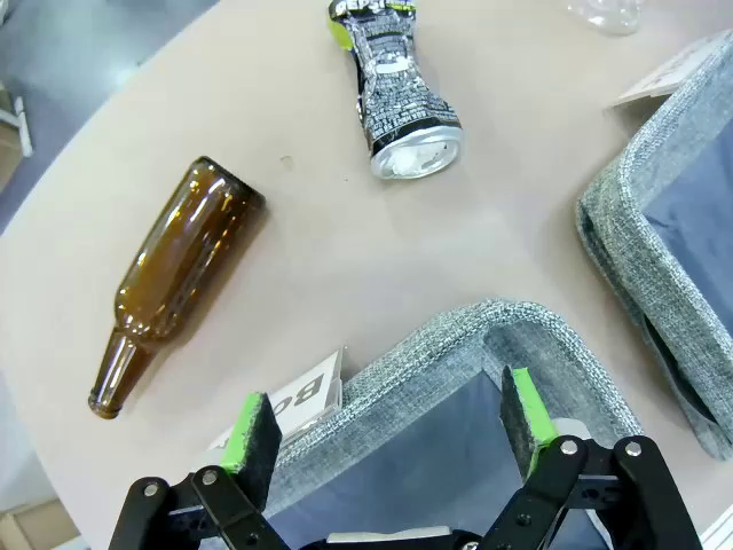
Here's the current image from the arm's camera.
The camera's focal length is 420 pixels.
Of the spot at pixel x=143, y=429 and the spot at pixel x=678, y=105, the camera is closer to the spot at pixel x=678, y=105.
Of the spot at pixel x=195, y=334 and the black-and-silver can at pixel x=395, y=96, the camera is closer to the black-and-silver can at pixel x=395, y=96.
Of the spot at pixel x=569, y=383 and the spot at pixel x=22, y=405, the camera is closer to the spot at pixel x=569, y=383.
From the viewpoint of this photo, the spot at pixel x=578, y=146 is 24 centimeters away.
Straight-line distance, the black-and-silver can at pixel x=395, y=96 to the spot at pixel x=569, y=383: 17 centimeters.
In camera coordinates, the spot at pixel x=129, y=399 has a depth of 27 centimeters.
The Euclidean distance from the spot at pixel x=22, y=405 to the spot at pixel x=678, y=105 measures 56 centimeters.
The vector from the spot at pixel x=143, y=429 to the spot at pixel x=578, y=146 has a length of 37 centimeters.
